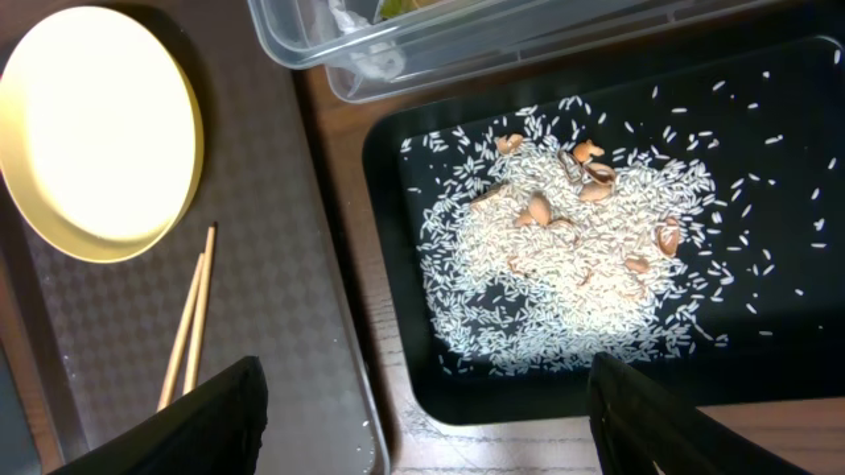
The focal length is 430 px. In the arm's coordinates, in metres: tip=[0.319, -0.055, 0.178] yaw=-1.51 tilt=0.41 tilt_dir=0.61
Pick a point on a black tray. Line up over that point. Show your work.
Black tray: at (779, 367)
Spot straight below the gripper: (484, 267)
Error right in the image ≈ 0.163 m
Error up in the image ≈ -0.049 m
Image right, in the arm's axes = (cos(yaw), sin(yaw)) = (cos(-1.51), sin(-1.51)) = (0.061, -0.998)
Image up, in the arm's axes = (-sin(yaw), cos(yaw)) = (0.998, 0.061)
Move = error right × image right + error up × image up = 0.163 × (0.061, -0.998) + (-0.049) × (0.998, 0.061) = (-0.039, -0.166) m
New position = tip + move = (0.319, -0.055) + (-0.039, -0.166) = (0.280, -0.221) m
Length of the move = √((-0.039)² + (-0.166)²) = 0.171 m
Lined up already (within 0.02 m)? 0.171 ≥ 0.02, so no
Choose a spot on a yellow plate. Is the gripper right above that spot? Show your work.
Yellow plate: at (101, 126)
Spot straight below the gripper: (484, 267)
Error right in the image ≈ -0.297 m
Error up in the image ≈ 0.100 m
Image right, in the arm's axes = (cos(yaw), sin(yaw)) = (cos(-1.51), sin(-1.51)) = (0.061, -0.998)
Image up, in the arm's axes = (-sin(yaw), cos(yaw)) = (0.998, 0.061)
Move = error right × image right + error up × image up = -0.297 × (0.061, -0.998) + 0.100 × (0.998, 0.061) = (0.082, 0.303) m
New position = tip + move = (0.319, -0.055) + (0.082, 0.303) = (0.401, 0.248) m
Length of the move = √(0.082² + 0.303²) = 0.314 m
Lined up (within 0.02 m)? 0.314 ≥ 0.02, so no
